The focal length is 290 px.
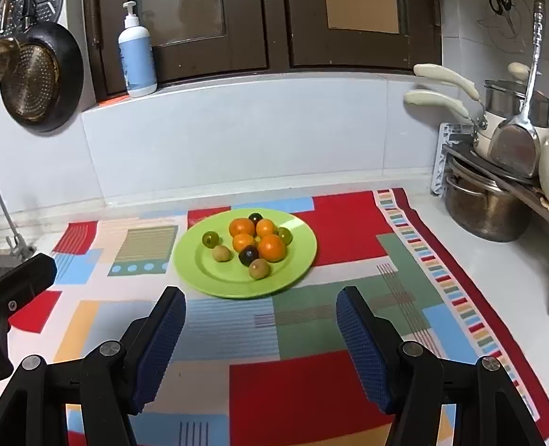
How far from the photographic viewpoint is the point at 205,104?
46.4 cm

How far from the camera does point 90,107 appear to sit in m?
0.461

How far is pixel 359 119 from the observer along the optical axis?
50.5 centimetres

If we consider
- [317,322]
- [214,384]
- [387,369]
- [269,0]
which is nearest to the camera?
[387,369]

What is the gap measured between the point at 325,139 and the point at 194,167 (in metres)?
0.250

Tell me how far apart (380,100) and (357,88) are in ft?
0.172

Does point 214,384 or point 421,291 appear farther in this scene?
point 421,291

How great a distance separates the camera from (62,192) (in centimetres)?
51.1

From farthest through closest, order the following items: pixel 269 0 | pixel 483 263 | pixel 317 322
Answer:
pixel 269 0 → pixel 483 263 → pixel 317 322

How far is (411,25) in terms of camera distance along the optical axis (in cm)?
46.2

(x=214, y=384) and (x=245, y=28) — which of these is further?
(x=245, y=28)

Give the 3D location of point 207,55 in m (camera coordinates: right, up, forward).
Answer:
(-0.125, 0.316, 0.474)

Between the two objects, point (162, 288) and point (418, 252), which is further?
point (418, 252)

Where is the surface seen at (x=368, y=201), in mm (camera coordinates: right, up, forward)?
(183, 42, 546)

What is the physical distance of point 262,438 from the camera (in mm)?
213

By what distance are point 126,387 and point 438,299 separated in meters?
0.384

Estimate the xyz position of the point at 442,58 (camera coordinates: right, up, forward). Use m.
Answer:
(0.386, 0.365, 0.500)

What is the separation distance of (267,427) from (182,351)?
13.4cm

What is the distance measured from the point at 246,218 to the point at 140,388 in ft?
1.354

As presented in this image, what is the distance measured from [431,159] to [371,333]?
59.6cm

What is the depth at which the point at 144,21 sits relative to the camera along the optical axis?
1.398ft

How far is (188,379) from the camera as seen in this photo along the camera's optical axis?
0.269 meters

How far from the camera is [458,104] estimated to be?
0.413 meters
